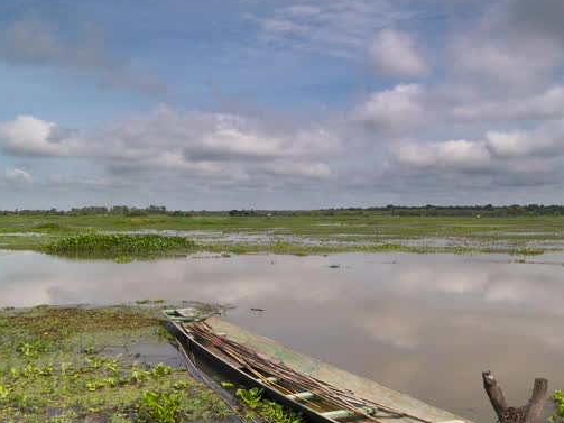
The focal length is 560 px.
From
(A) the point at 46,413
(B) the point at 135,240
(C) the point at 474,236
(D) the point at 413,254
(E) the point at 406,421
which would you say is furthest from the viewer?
(C) the point at 474,236

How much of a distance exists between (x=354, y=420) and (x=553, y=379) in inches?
165

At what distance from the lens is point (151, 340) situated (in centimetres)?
1391

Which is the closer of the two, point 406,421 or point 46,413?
point 406,421

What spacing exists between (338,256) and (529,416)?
26.8 meters

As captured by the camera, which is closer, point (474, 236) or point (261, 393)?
point (261, 393)

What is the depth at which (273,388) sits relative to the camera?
29.4ft

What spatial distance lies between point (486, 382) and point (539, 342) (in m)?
8.30

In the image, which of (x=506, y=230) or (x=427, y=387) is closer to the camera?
(x=427, y=387)

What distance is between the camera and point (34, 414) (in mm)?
8846

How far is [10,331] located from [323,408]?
376 inches

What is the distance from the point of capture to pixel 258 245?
134ft

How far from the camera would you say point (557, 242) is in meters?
39.0

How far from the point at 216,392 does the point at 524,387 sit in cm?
530

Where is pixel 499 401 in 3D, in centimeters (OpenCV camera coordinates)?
(194, 168, 466)

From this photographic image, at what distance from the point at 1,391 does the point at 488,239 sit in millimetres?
39899

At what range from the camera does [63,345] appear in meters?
13.3

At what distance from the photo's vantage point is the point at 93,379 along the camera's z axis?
33.8 ft

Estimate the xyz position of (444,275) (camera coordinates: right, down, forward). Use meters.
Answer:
(6.88, 2.69, 22.30)

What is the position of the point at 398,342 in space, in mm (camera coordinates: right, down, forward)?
(2772, 3037, 12512)

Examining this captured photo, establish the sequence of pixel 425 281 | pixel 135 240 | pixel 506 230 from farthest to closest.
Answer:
pixel 506 230
pixel 135 240
pixel 425 281

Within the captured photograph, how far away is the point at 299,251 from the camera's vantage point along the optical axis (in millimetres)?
34255

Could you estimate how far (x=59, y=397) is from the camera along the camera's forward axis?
9.56 m
